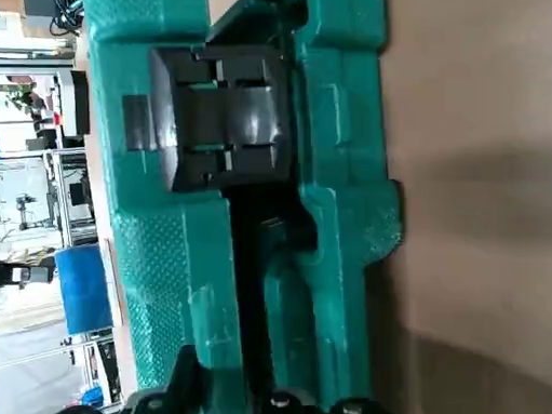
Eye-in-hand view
### Please give distance of the black latch at (220, 118) from the spot at pixel (513, 129). (in millimetres) Just the number.
89

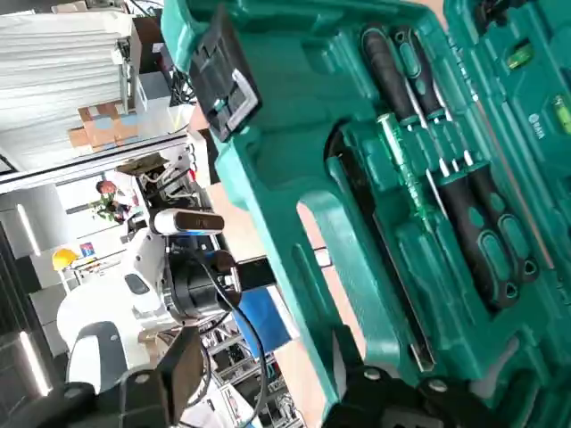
### Please give distance of the spot at pixel (354, 193) from the latch at (223, 79). (in millimetres) Just the number.
87

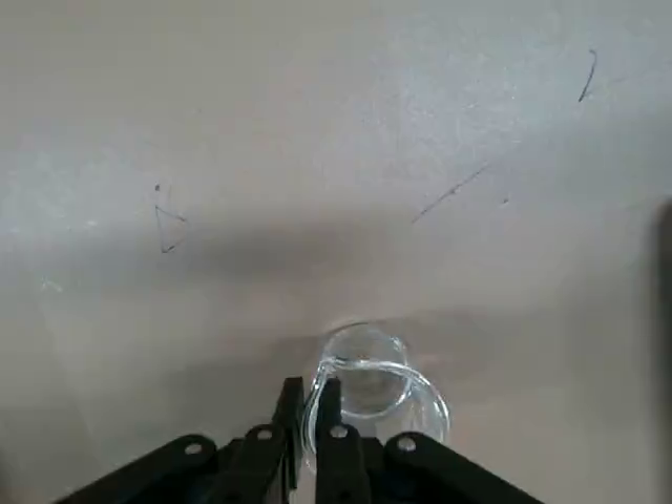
### Please give distance of the small measuring cup at (373, 387) from the spot at pixel (440, 401). (in millimetres) Just the number.
33

